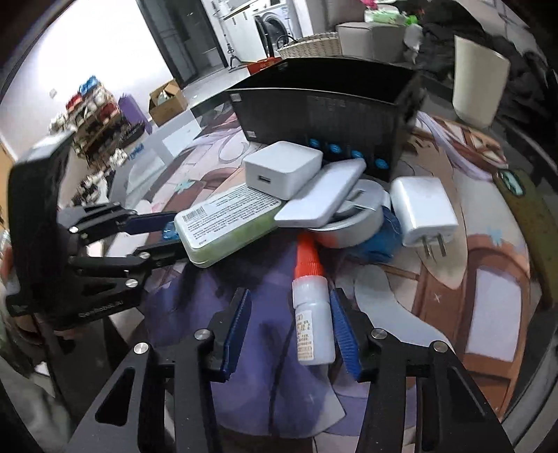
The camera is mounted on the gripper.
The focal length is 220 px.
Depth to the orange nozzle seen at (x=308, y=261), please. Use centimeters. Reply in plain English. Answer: It's roughly 12.1 cm from the lens.
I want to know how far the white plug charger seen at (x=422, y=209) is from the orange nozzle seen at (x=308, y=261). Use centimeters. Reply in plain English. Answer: That's roughly 8.0 cm.
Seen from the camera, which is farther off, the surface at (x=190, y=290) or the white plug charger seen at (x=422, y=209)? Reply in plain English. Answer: The surface at (x=190, y=290) is more distant.
